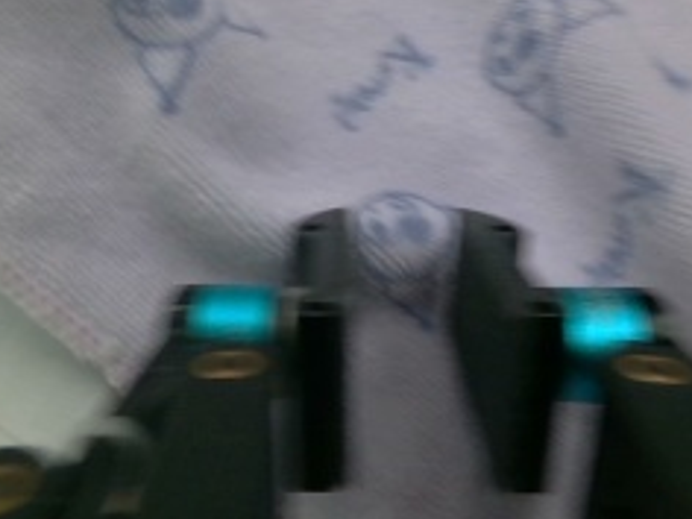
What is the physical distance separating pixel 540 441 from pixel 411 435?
2.4 centimetres

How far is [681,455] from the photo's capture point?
58 millimetres

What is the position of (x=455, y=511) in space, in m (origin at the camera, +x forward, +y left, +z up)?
(0.097, -0.016, -0.038)

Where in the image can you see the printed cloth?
(538, 45)

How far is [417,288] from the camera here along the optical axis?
0.11 m

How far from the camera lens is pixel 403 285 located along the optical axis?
11.0 centimetres

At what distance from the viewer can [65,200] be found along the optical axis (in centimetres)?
10.8

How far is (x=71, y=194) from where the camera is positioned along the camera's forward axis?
109 millimetres

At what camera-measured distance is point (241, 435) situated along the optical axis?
0.06m

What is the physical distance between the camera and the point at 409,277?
0.11 metres

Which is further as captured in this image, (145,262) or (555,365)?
(145,262)

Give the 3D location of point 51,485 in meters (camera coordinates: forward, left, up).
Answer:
(0.058, 0.027, -0.020)

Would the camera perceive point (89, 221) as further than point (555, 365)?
Yes

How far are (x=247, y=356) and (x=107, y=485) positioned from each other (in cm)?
2.0

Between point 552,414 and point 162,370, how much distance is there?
0.05 metres

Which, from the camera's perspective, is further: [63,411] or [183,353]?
[63,411]

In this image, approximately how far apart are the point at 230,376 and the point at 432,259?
0.169 ft

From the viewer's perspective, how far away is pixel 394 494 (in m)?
0.10
